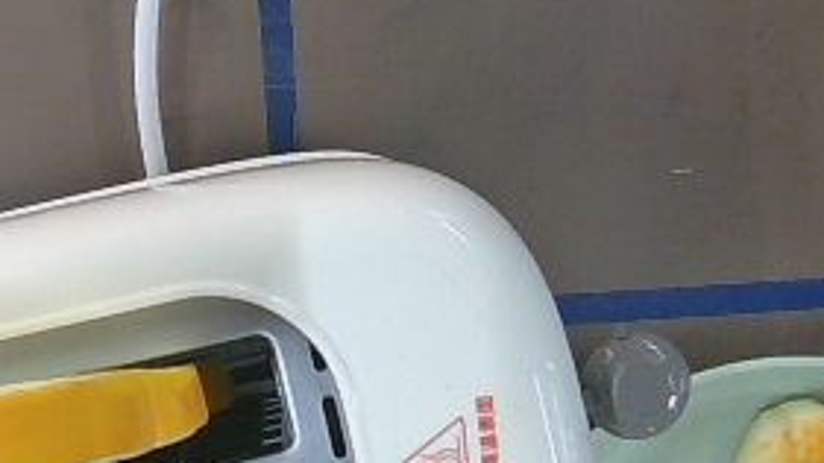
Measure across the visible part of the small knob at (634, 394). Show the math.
Real span: about 2.4 cm
Edge pixels: (634, 332), (634, 438)
Apparent span = 438 - 332 = 106 px
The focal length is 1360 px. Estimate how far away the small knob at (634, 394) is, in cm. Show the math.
Depth = focal length * real span / apparent span = 1360 * 2.4 / 106 = 30.8 cm
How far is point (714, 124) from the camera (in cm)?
43.2
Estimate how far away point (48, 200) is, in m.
0.434
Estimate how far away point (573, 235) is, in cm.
43.7
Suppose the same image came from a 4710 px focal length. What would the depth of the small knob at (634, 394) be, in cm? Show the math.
Depth = focal length * real span / apparent span = 4710 * 2.4 / 106 = 106.6 cm
